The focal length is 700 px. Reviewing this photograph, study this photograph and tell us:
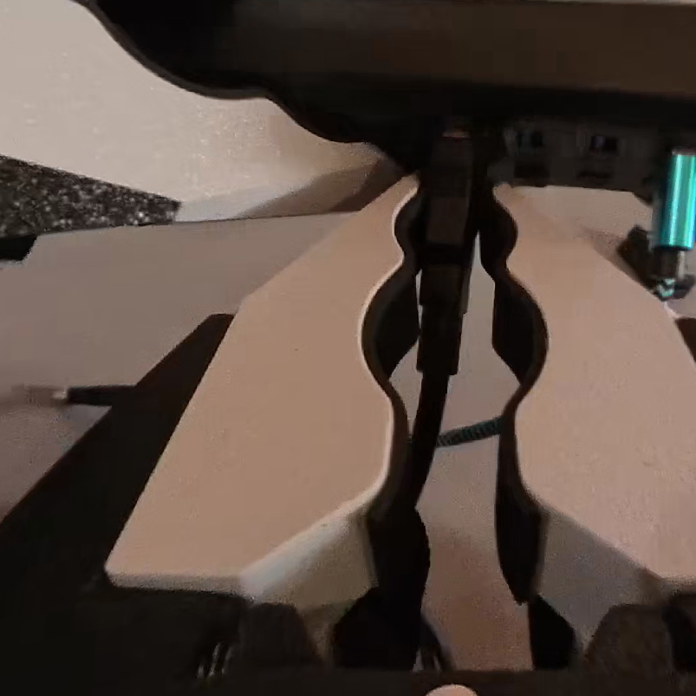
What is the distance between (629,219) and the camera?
1.904 ft

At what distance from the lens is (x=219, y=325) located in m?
0.101

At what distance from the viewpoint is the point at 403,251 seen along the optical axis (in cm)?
10.9

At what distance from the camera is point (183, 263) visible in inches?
13.65

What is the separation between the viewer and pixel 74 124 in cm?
10.2

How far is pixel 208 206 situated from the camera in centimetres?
11.6

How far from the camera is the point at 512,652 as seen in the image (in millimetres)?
285

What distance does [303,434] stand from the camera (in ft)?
0.271

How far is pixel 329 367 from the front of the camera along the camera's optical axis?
0.091 m

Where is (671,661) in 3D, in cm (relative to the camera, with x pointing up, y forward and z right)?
(-2.5, 5.9, 2.7)

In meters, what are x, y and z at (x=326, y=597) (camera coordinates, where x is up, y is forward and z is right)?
(-0.024, 0.076, -0.001)
